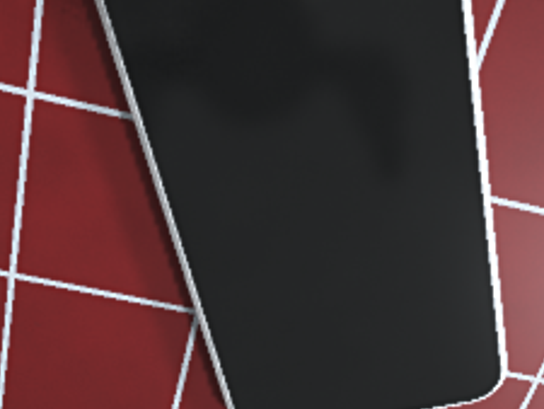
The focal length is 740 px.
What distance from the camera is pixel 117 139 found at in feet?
0.56

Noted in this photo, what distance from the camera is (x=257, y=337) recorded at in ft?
0.60

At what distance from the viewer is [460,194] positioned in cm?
17.0

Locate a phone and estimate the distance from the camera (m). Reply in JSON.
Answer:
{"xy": [303, 100], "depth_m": 0.160}

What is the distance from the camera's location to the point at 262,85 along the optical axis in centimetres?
15.9

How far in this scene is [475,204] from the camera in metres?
0.17

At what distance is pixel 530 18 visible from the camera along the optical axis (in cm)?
16.3

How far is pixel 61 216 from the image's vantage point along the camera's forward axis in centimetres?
17.9

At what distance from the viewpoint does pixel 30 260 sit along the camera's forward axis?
183 millimetres
